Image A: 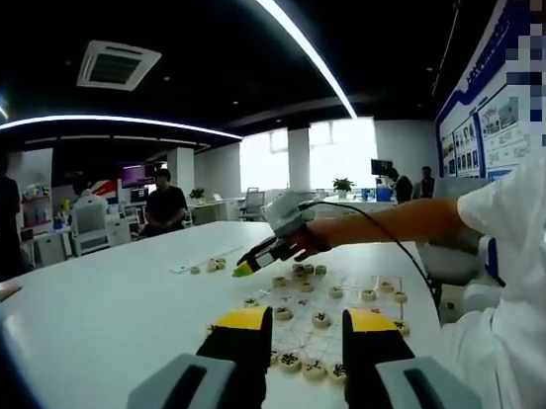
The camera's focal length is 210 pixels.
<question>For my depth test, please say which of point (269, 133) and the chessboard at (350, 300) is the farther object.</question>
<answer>point (269, 133)</answer>
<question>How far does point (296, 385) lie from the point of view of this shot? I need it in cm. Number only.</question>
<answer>15.6</answer>
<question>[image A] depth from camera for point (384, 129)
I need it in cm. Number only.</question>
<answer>407.5</answer>
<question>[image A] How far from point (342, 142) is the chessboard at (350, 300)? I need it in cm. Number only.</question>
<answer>480.7</answer>
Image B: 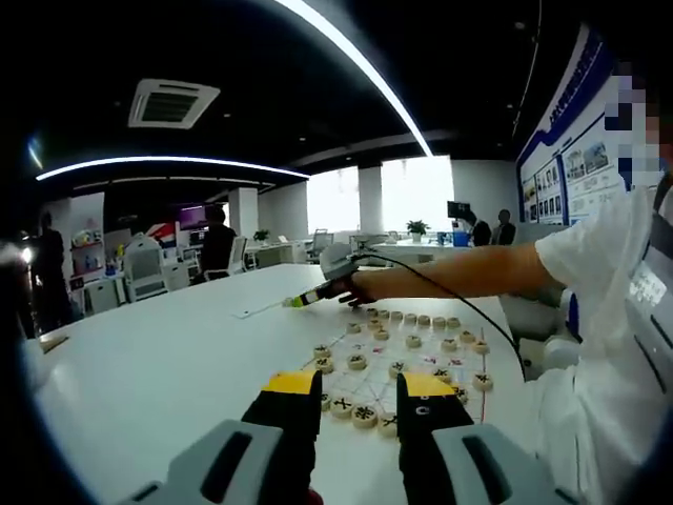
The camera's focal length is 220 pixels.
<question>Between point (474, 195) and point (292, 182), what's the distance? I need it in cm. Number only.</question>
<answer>483.9</answer>
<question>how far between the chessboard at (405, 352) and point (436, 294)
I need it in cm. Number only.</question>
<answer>14.5</answer>
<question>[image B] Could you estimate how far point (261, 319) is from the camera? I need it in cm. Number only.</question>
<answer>49.2</answer>
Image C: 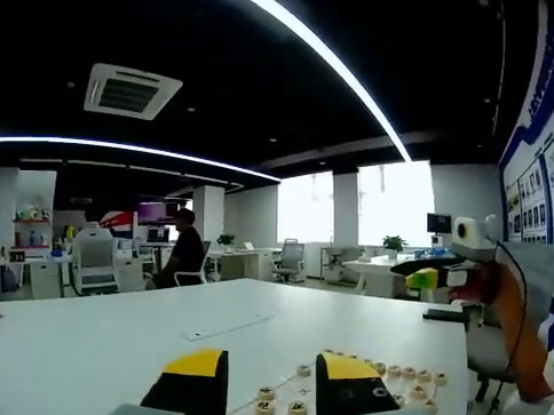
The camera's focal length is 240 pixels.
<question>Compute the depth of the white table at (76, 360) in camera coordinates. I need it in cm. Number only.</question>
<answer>28.0</answer>
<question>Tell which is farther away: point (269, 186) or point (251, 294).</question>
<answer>point (269, 186)</answer>
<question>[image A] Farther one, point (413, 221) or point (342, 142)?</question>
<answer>point (342, 142)</answer>
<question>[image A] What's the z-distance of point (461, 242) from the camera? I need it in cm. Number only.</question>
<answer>88.9</answer>
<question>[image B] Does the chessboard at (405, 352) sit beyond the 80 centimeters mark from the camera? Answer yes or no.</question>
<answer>no</answer>
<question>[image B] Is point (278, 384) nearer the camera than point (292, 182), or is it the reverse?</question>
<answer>point (278, 384)</answer>
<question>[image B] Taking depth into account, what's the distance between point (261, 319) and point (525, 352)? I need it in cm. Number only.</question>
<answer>169.9</answer>
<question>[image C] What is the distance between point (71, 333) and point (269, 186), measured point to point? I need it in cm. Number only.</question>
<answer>607.3</answer>
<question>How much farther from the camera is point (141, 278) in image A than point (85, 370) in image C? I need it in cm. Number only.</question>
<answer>20.0</answer>
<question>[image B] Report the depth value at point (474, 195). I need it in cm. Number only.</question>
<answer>391.7</answer>
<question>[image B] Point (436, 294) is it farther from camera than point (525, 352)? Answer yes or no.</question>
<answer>no</answer>
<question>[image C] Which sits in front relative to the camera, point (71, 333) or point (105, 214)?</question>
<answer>point (71, 333)</answer>
